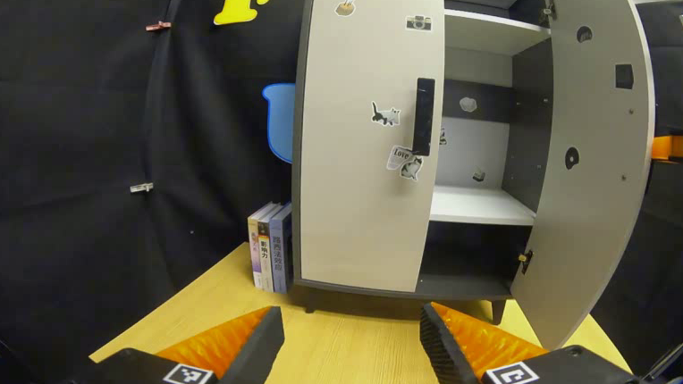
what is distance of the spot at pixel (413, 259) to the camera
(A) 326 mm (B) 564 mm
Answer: (B)
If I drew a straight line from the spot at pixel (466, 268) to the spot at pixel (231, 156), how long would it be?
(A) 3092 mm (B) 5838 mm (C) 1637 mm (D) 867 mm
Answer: (D)
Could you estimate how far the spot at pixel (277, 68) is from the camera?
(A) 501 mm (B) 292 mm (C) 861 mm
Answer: (C)
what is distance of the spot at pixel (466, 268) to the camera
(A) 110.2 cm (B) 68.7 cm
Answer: (B)
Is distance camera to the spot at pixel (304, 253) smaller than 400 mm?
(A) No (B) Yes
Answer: (A)
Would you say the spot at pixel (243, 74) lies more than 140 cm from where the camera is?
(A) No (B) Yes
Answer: (A)
